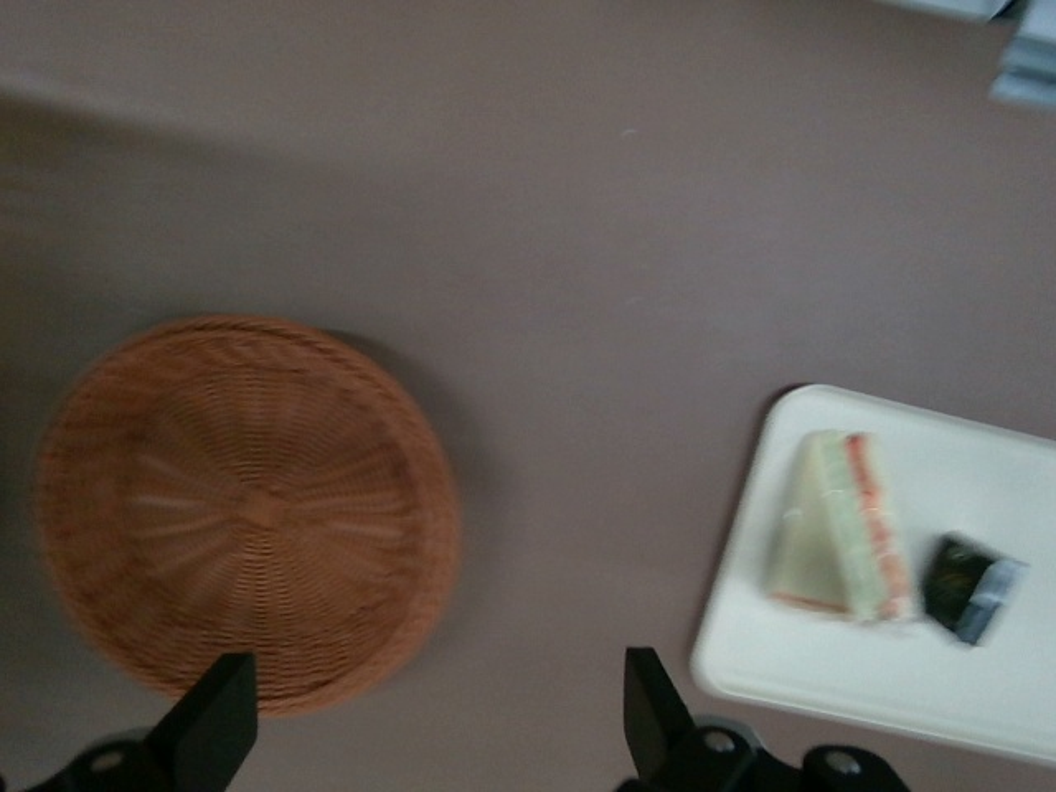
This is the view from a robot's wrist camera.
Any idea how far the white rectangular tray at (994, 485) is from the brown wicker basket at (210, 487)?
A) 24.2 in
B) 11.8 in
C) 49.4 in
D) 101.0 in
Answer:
A
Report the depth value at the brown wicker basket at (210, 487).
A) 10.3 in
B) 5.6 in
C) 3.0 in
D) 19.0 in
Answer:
D
